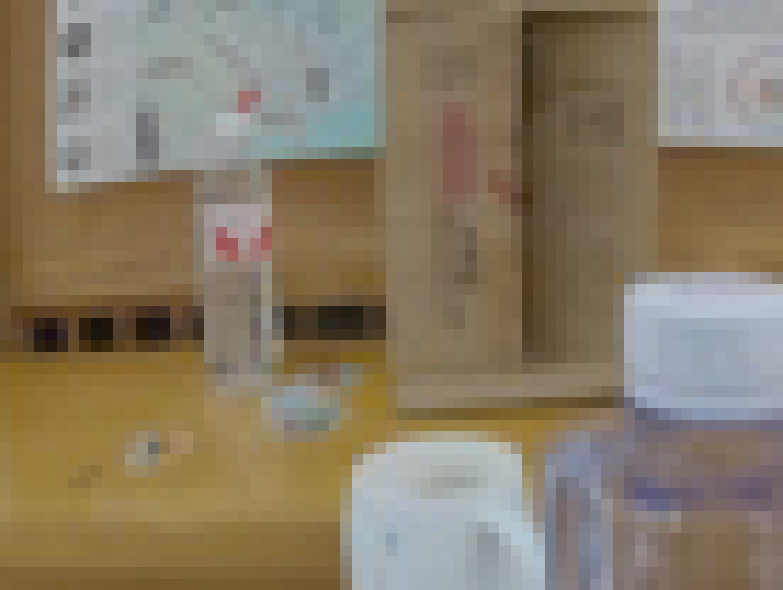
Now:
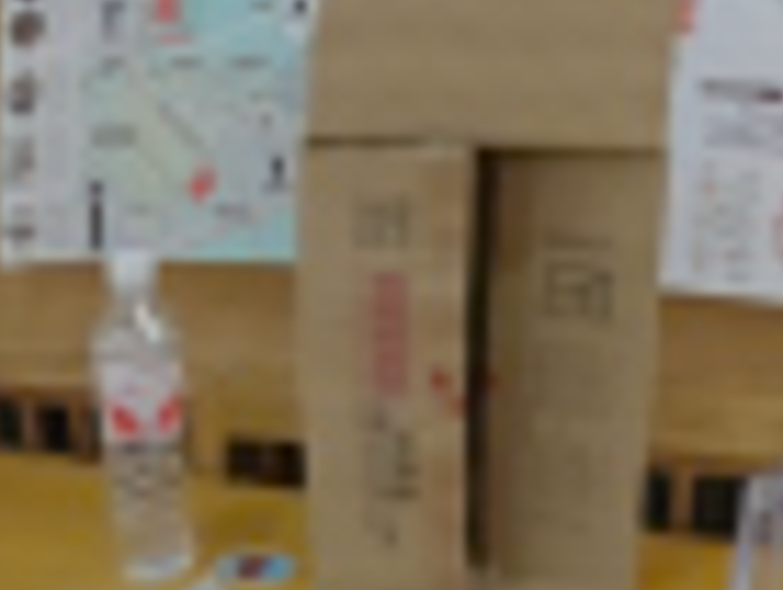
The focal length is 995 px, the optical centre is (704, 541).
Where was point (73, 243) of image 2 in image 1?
[126, 163]
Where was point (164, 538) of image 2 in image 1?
[253, 352]
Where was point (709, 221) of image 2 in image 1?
[678, 87]
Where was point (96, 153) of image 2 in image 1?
[147, 84]
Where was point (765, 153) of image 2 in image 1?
[717, 34]
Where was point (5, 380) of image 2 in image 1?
[50, 299]
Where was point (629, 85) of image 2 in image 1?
out of view
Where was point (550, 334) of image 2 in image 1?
[575, 155]
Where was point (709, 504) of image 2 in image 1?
hidden
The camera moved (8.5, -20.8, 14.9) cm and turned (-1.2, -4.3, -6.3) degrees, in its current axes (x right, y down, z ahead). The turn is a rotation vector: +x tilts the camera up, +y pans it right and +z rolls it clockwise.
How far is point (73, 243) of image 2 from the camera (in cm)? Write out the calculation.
Match in image 1: (126, 163)
Lens distortion: too large to triangulate
Depth: about 75.7 cm
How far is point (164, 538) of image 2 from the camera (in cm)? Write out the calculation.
Match in image 1: (253, 352)
Lens distortion: too large to triangulate
Depth: about 62.5 cm
